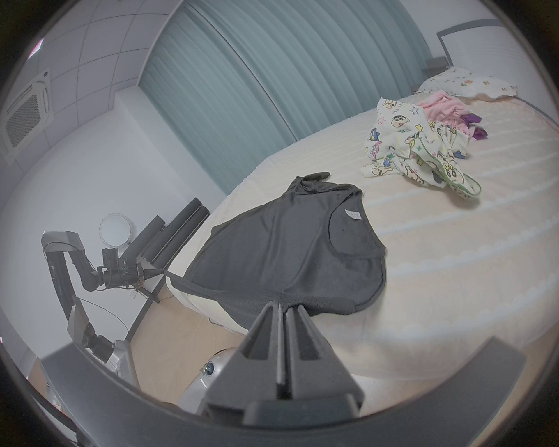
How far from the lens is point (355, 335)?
13.9cm

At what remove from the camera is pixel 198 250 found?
63.1cm

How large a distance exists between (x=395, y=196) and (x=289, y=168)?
591mm

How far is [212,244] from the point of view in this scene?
53.8cm

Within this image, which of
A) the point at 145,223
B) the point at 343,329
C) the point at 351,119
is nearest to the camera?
the point at 343,329

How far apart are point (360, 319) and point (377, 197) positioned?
23.1 centimetres

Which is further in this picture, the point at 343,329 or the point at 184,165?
the point at 184,165

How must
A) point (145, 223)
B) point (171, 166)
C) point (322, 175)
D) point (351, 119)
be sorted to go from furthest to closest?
point (171, 166)
point (145, 223)
point (351, 119)
point (322, 175)

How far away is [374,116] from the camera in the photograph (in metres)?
0.693

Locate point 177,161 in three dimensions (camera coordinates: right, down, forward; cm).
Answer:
(-163.2, -100.6, 203.3)

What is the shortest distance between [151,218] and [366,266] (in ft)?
8.290

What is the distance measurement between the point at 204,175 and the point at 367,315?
109.37 inches

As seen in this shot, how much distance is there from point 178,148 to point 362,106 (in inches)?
103.32

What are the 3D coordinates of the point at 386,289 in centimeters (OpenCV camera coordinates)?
(13.3, 8.1, 15.3)

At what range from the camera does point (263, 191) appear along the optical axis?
69.4 centimetres

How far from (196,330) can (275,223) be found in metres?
1.073

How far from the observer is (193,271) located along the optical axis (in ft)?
1.467

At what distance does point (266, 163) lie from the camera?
127.6cm

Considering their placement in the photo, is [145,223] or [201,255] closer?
[201,255]

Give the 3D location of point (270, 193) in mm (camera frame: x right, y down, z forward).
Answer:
(-37, -128, 621)

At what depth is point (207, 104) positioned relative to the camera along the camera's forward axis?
1528 millimetres

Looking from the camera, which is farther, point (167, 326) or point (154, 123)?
point (154, 123)

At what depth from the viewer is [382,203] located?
0.253 m
